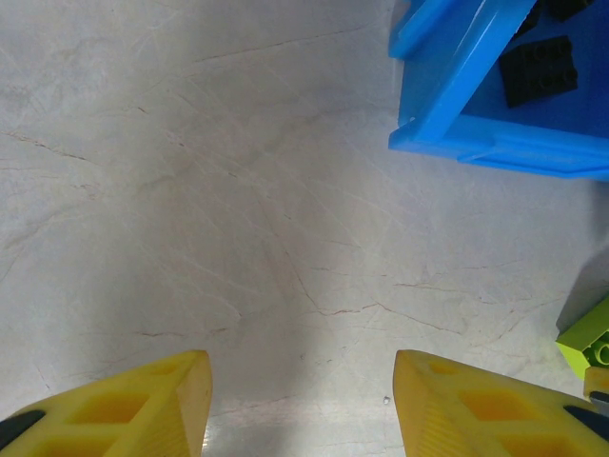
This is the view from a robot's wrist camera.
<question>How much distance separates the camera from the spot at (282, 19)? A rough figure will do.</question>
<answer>0.21 metres</answer>
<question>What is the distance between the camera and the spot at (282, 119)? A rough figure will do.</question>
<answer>0.21 metres</answer>
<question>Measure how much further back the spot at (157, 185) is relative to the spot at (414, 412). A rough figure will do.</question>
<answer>0.13 metres</answer>
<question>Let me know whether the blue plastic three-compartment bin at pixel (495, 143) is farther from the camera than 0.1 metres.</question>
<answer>yep</answer>
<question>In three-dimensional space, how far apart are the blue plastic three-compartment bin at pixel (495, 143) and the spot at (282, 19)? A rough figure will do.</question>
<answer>0.13 metres</answer>
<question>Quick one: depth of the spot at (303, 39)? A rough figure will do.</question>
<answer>0.21 metres</answer>
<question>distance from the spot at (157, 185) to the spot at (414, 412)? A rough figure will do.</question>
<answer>0.17 metres</answer>
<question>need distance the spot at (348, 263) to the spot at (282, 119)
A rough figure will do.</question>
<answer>0.09 metres</answer>
